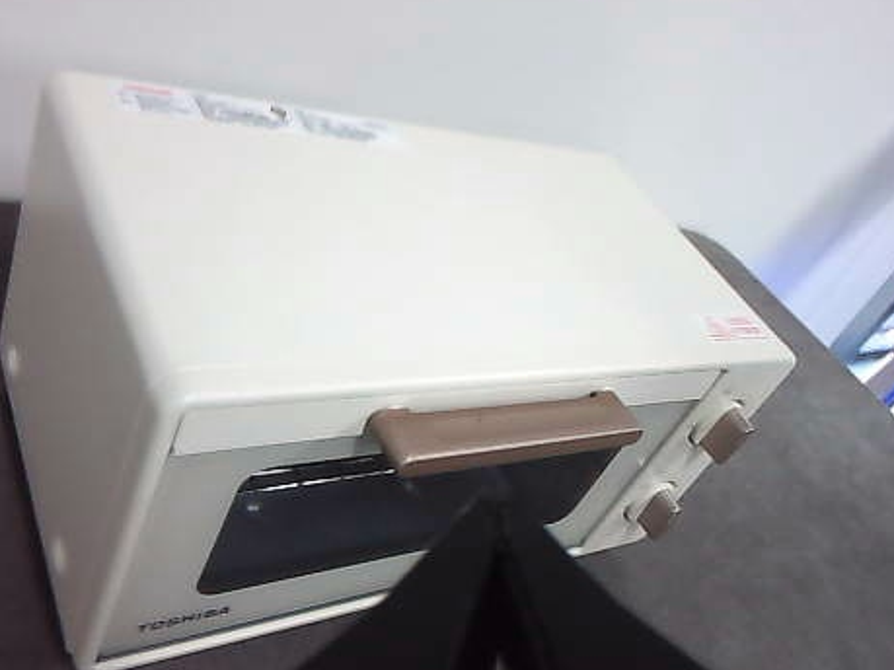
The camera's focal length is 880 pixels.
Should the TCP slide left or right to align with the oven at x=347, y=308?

left

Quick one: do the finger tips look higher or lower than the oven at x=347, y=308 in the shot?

lower

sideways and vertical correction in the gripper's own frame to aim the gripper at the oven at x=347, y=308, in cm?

6.1 centimeters left, 4.0 centimeters down

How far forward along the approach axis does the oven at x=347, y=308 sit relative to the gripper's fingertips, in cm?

about 23.6 centimeters

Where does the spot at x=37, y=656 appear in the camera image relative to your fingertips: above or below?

below

